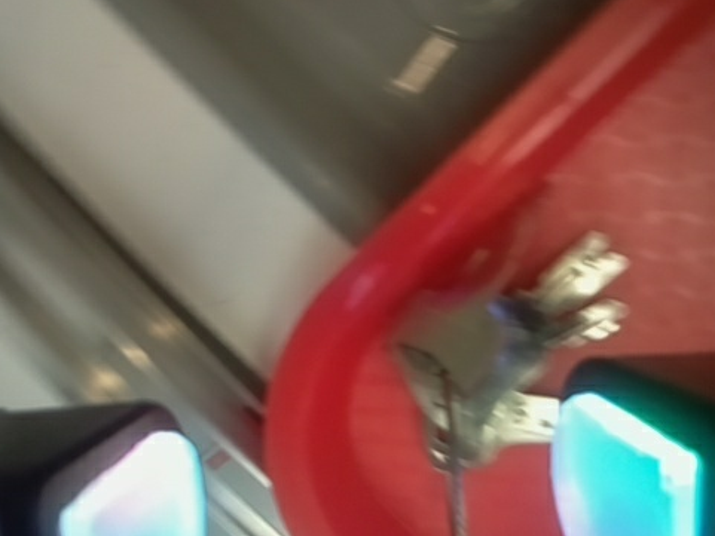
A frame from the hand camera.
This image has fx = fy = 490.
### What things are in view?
Red tray, shiny metal pieces, thin cord or wire, glowing gripper fingertips

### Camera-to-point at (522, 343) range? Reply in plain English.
Somewhere near 0.106 m.

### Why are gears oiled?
Oil reduces friction and wear between the moving teeth.

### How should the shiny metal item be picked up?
Grip it gently, avoiding snagging the thin cord

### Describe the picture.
A blurry close-up shows two glowing gripper fingertips over a red tray with a rounded rim, which holds some shiny silver metal pieces and a thin cord or wire.

